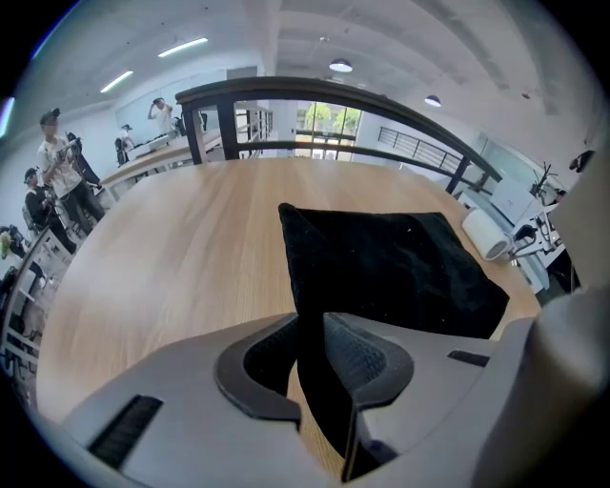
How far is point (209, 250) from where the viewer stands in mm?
160

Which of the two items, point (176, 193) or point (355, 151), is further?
point (355, 151)

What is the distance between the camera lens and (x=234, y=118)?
0.377 metres

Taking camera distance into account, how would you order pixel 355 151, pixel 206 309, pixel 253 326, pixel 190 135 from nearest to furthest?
pixel 253 326 < pixel 206 309 < pixel 190 135 < pixel 355 151

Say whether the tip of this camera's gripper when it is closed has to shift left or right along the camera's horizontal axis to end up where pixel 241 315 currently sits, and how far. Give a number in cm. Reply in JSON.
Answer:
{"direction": "left", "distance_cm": 6.9}

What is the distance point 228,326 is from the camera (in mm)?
108

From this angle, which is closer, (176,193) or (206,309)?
(206,309)

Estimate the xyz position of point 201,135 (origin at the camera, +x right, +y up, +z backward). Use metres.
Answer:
(-0.423, 0.424, -0.416)

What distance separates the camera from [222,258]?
155 millimetres

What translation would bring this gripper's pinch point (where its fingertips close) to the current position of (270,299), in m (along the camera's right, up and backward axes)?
(-0.045, -0.001, -0.021)

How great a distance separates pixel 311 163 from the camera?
39.8 cm

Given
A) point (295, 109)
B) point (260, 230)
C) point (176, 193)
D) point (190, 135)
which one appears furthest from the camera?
point (295, 109)

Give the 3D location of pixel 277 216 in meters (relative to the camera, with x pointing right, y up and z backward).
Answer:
(-0.046, 0.039, -0.215)

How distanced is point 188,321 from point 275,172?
1.099 feet

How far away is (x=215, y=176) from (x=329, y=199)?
0.918 feet

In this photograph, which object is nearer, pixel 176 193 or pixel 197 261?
pixel 197 261

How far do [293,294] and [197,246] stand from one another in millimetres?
139

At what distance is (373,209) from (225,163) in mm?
422

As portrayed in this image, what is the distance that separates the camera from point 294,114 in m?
4.121

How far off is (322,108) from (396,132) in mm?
3110

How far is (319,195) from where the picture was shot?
0.268 m

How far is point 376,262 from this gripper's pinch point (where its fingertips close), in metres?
0.092

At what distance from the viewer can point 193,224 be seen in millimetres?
187

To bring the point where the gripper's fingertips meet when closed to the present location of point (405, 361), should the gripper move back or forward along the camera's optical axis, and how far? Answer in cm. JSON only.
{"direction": "back", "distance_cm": 6.7}

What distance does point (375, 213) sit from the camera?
0.248 meters

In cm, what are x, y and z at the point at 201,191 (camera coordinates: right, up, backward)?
(-22.3, 10.8, -25.2)

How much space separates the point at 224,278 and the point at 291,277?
0.072 m
